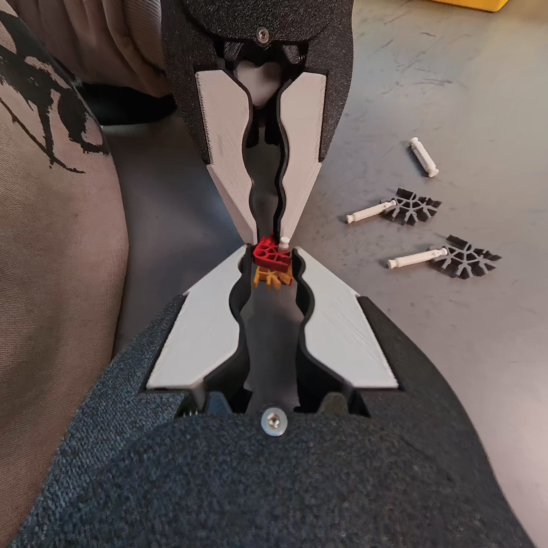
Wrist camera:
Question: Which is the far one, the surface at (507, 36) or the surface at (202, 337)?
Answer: the surface at (507, 36)

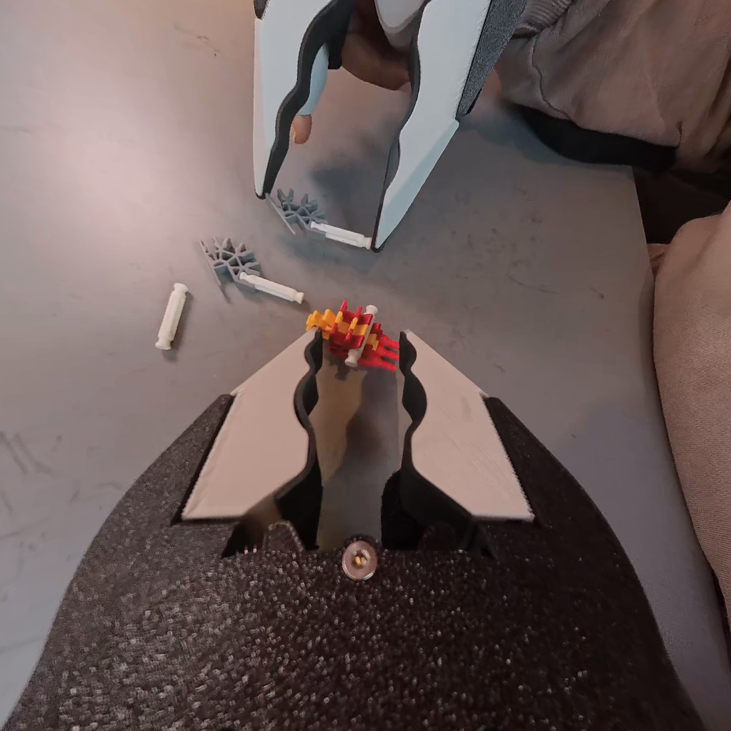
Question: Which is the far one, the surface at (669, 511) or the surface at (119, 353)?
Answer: the surface at (669, 511)

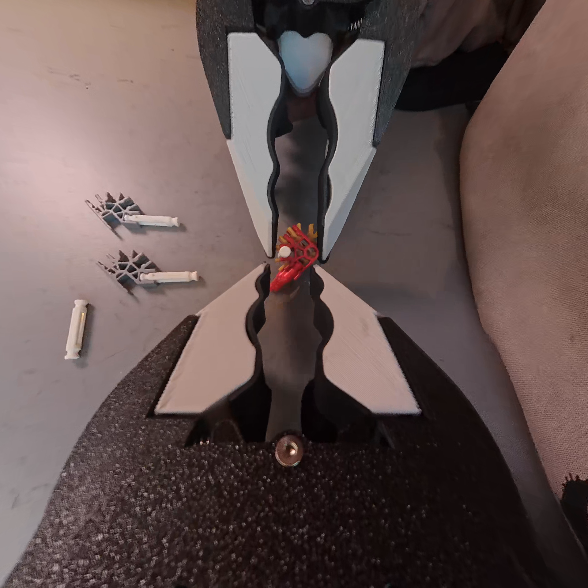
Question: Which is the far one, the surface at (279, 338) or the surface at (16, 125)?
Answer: the surface at (16, 125)

